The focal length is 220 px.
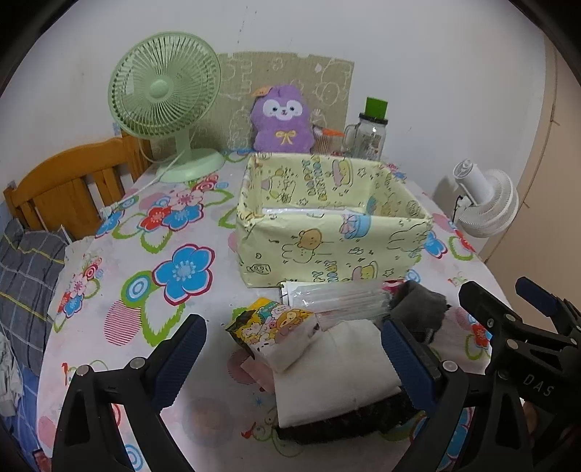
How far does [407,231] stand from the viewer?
19.6cm

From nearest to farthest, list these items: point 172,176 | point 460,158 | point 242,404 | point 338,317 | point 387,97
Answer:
point 242,404
point 338,317
point 172,176
point 387,97
point 460,158

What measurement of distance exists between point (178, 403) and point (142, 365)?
0.129 metres

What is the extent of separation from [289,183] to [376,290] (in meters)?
0.188

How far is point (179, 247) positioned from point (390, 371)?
28.8cm

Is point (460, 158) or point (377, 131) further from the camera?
point (460, 158)

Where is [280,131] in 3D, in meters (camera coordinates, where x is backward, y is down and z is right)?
(-0.437, -0.268, -0.028)

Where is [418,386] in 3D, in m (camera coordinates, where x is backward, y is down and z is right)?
(-0.063, 0.050, 0.047)

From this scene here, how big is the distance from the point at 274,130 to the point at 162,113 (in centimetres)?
24.4

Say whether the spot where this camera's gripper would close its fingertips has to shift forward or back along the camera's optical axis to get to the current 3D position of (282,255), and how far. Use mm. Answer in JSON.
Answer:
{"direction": "forward", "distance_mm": 72}

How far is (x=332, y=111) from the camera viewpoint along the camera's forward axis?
1.706ft

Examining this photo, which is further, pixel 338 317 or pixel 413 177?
pixel 413 177

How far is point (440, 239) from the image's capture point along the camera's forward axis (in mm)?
339

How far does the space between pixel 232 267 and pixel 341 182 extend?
0.640 ft

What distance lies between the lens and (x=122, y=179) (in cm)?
53.2

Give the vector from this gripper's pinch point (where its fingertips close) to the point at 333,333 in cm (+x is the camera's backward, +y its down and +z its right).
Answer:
(-3.9, 2.9, 3.2)

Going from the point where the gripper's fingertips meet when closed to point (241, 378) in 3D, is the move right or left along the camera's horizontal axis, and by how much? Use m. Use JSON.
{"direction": "left", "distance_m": 0.045}

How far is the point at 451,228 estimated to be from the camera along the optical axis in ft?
1.211

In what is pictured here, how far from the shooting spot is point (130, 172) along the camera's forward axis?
0.494 metres

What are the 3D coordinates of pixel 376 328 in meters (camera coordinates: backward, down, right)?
(-0.165, 0.060, 0.067)

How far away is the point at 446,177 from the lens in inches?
27.67

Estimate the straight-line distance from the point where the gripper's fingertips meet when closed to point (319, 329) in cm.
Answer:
4.7

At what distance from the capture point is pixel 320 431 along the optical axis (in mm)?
119

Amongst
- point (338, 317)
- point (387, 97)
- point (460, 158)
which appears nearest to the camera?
point (338, 317)

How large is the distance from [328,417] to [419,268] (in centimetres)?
24.3

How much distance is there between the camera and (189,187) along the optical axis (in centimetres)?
40.2

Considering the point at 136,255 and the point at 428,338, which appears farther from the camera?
the point at 136,255
